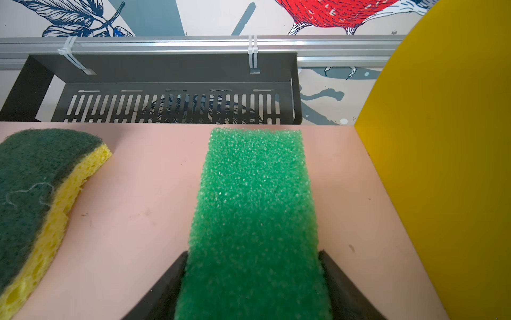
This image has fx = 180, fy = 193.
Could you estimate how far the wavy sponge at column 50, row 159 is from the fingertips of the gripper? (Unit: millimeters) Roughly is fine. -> 143 millimeters
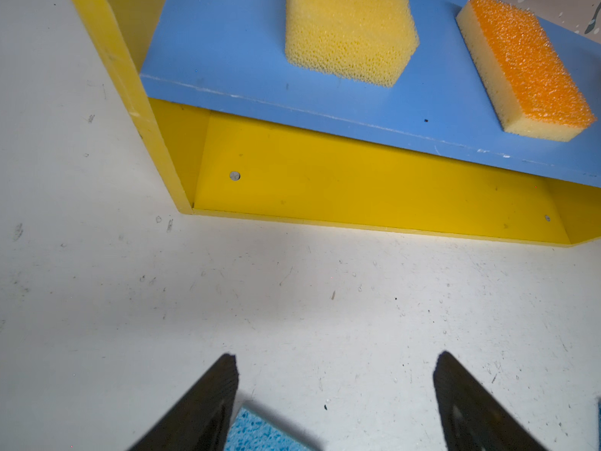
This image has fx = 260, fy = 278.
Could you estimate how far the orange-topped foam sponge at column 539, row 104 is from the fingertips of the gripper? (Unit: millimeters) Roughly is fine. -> 196 millimeters
